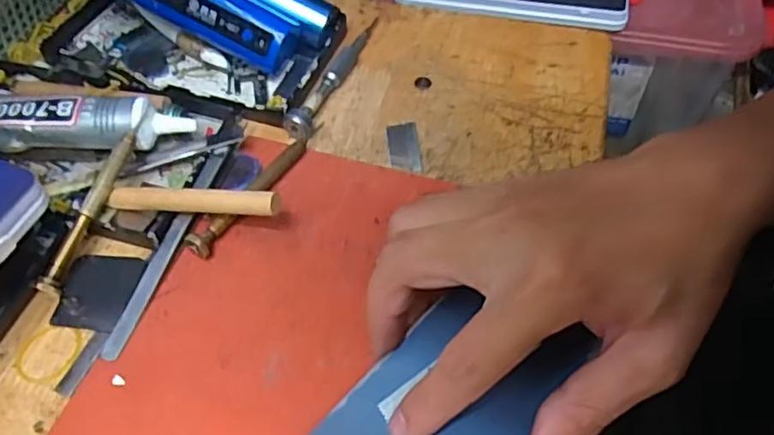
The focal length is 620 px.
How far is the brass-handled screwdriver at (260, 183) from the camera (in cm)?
33.7
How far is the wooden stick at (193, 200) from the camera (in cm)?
31.3
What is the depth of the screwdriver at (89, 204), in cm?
31.7
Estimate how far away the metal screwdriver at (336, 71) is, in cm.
40.8
